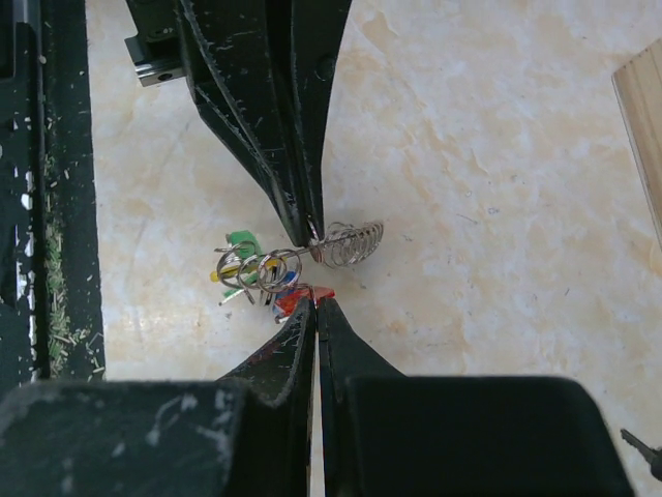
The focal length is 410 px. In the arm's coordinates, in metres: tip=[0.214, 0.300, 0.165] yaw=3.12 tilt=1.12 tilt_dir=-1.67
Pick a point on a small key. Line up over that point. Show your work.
Small key: pixel (642, 449)
Spot straight below the gripper: (287, 327)
Error right in the picture ≈ 0.282 m
Error up in the picture ≈ -0.091 m
Picture right, in the arm's axes = (cos(yaw), sin(yaw)) = (cos(3.12), sin(3.12)) = (-1.000, 0.022)
Picture up, in the arm's axes = (-sin(yaw), cos(yaw)) = (-0.022, -1.000)
Move = error right × picture right + error up × picture up = 0.282 × (-1.000, 0.022) + (-0.091) × (-0.022, -1.000) = (-0.280, 0.097) m
Goal = tip + move = (0.214, 0.300) + (-0.280, 0.097) = (-0.066, 0.397) m
Length of the move = √((-0.280)² + 0.097²) = 0.296 m
Lined up before moving (within 0.02 m)? 0.296 ≥ 0.02, so no
